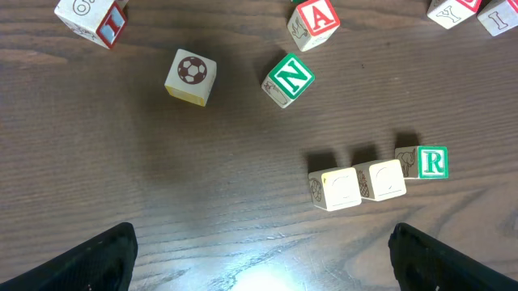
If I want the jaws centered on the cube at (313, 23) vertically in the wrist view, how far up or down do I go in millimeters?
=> 68 up
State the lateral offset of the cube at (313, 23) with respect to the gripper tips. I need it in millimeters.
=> 43 to the right
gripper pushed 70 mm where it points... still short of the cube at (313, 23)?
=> yes
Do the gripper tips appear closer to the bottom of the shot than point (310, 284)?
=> no
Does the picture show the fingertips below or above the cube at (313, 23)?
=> below
